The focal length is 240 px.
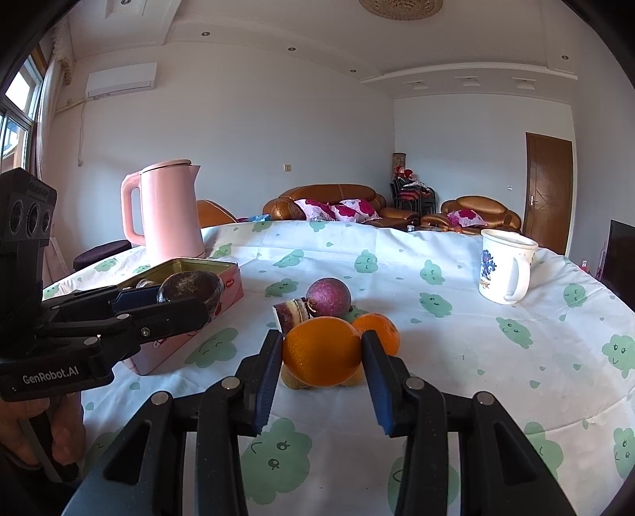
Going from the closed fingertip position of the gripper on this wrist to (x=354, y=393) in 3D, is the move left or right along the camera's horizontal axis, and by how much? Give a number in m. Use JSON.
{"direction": "right", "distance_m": 0.026}

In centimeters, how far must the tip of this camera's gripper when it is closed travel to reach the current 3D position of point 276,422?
7.9

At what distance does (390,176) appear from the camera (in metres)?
4.294

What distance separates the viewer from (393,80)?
3.050m

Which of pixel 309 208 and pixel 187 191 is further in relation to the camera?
pixel 309 208

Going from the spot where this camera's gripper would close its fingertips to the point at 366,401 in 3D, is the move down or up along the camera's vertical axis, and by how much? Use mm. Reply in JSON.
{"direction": "down", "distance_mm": 61}

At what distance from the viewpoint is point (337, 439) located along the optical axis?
0.134 metres

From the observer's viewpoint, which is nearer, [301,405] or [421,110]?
[301,405]

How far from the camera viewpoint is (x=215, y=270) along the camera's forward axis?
35.2cm

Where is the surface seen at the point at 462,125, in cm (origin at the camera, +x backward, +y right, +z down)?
(-312.0, 245.4, -256.4)

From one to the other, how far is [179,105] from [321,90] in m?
2.061

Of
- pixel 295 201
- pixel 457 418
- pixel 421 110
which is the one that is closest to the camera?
pixel 457 418

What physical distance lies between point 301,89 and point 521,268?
3.566 metres

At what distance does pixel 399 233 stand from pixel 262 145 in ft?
9.014

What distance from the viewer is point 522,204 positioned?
2.769m

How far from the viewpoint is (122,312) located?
9.1 centimetres

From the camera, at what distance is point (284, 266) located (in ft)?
1.472

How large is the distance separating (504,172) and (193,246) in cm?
432.3

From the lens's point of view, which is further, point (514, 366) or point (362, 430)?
point (514, 366)

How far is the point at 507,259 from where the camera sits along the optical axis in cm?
26.5

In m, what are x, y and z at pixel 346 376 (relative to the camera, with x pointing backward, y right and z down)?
(-0.108, 0.012, 0.049)

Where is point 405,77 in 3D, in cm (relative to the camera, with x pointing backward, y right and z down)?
(-284.9, 139.0, -321.1)

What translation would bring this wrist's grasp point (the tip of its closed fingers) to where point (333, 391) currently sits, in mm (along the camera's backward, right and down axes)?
(-48, 9, 57)

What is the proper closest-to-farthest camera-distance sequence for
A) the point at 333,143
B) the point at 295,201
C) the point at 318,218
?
the point at 318,218, the point at 295,201, the point at 333,143

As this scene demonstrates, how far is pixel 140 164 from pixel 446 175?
4.497m

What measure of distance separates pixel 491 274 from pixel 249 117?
9.861 feet

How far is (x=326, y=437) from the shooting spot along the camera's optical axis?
13.6 centimetres
